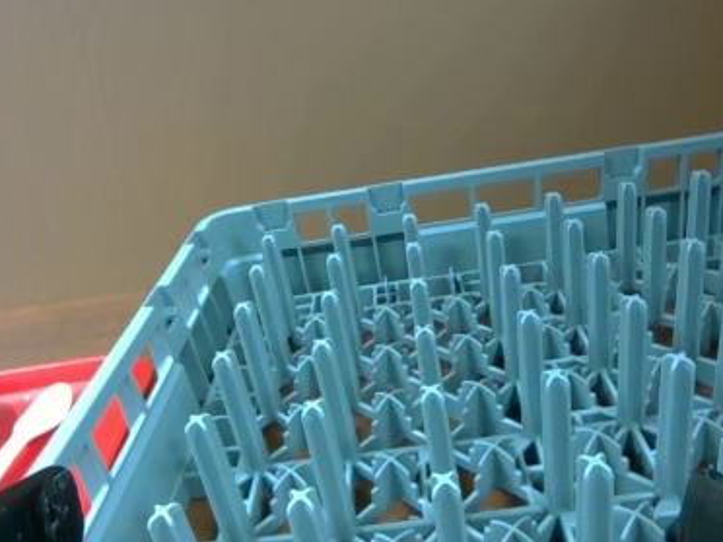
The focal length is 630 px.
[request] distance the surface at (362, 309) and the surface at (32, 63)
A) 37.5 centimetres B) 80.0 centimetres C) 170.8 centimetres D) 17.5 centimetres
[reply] A) 37.5 centimetres
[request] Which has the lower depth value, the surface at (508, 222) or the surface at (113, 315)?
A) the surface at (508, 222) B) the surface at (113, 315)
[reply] A) the surface at (508, 222)
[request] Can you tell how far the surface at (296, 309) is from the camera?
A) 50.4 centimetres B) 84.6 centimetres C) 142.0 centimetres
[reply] A) 50.4 centimetres
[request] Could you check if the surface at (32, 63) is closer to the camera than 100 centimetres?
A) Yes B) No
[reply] A) Yes
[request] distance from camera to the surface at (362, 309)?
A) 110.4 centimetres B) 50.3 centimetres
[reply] B) 50.3 centimetres
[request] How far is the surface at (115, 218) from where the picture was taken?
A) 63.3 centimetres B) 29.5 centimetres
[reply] A) 63.3 centimetres
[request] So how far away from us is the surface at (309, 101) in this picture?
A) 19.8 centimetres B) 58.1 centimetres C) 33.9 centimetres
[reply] B) 58.1 centimetres
